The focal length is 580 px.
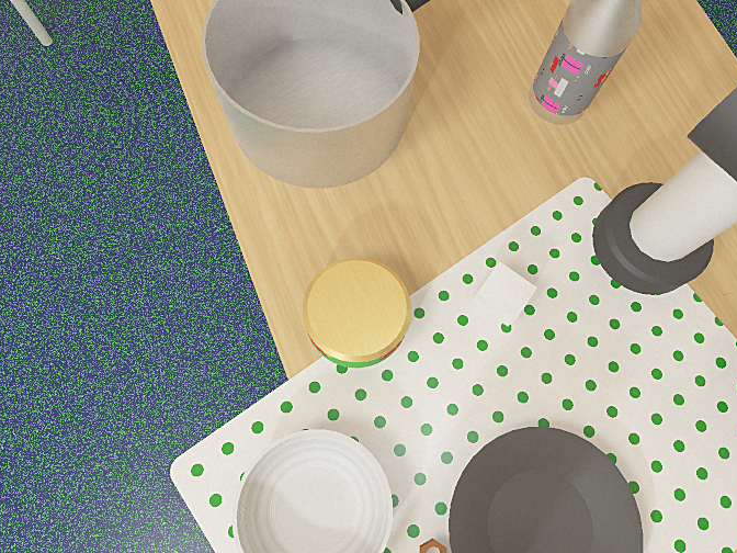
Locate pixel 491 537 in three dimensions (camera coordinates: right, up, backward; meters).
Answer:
(0.092, -0.195, -0.427)

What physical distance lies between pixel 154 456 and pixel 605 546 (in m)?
1.070

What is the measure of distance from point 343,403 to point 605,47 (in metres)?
0.349

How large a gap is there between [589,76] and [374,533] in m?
0.404

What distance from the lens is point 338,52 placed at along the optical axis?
56.2 centimetres

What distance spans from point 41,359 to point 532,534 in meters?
1.235

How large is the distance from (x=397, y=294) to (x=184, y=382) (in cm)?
98.9

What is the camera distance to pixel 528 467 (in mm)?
441

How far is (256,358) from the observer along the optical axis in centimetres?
133.3

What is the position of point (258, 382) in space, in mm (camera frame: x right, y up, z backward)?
(-248, -239, -1316)

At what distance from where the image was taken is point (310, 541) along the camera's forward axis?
424 millimetres

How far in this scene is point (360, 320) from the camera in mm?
445

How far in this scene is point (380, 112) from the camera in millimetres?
435

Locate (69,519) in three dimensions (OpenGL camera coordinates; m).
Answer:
(-0.615, -0.500, -1.220)

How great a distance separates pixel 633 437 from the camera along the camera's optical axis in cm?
45.6

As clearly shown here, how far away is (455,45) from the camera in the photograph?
573mm

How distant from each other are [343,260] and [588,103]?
0.275 m

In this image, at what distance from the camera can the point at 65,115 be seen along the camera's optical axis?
1.519 meters
